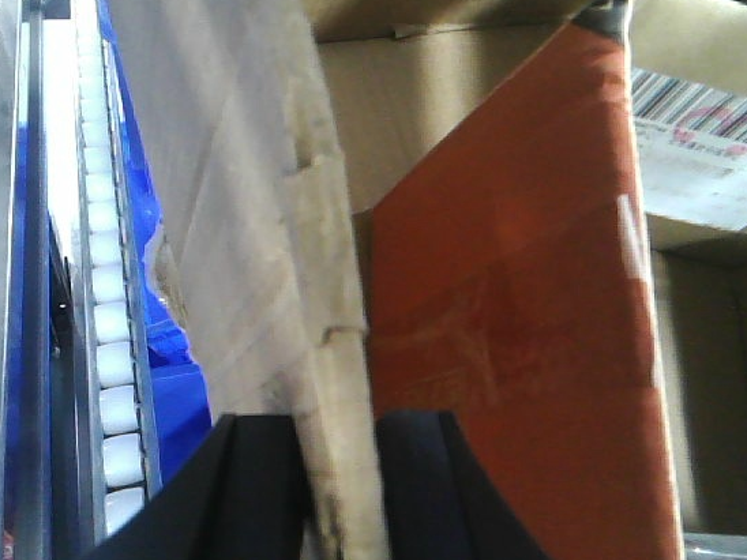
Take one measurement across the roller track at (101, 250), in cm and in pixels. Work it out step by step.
True span ~ 3.7 cm
Opposite edges: (82, 252), (135, 249)
Apparent span = sqrt((135 - 82)**2 + (252 - 249)**2) = 53 px
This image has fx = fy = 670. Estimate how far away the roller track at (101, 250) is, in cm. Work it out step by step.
Depth = focal length * true span / apparent span = 670 * 3.7 / 53 = 46.8 cm
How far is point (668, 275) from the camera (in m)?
0.353
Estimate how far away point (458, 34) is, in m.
0.362
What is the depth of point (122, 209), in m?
0.534
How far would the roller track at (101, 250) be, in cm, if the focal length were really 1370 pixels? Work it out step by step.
Depth = focal length * true span / apparent span = 1370 * 3.7 / 53 = 95.6 cm
